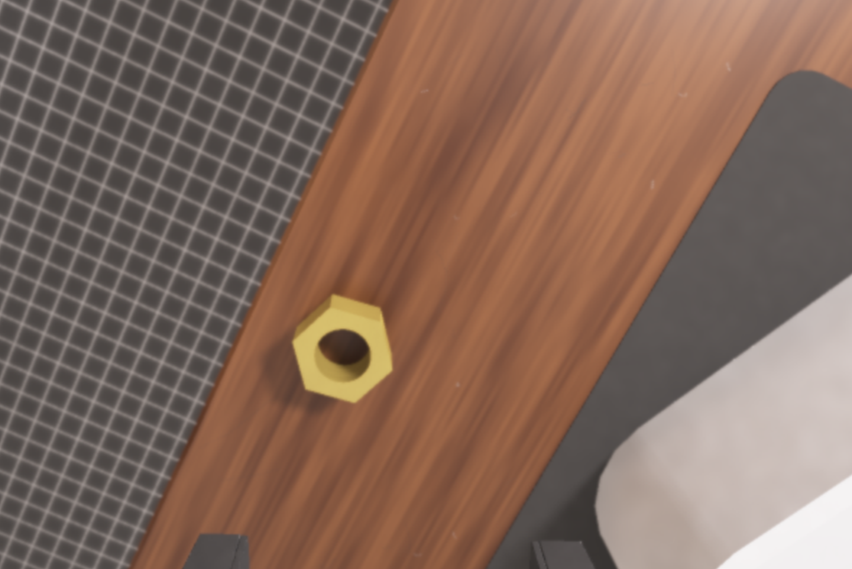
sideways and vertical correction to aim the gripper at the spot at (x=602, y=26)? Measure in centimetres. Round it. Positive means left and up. -7, +10
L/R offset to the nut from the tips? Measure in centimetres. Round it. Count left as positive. +2
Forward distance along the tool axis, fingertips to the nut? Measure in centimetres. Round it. 13
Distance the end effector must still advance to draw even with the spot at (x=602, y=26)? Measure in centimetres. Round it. 14
